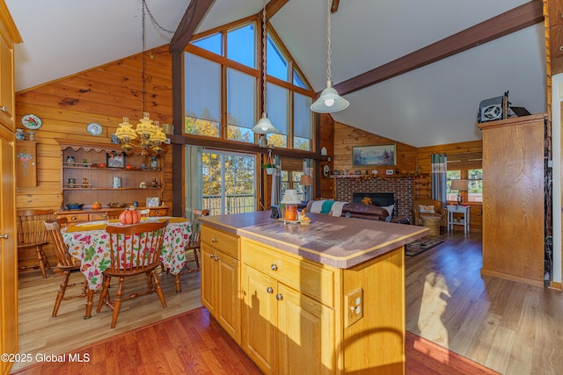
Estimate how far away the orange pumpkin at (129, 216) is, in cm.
246.3
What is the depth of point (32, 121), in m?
3.446
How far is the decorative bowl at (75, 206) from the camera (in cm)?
352.9
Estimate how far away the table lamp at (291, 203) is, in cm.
182.7
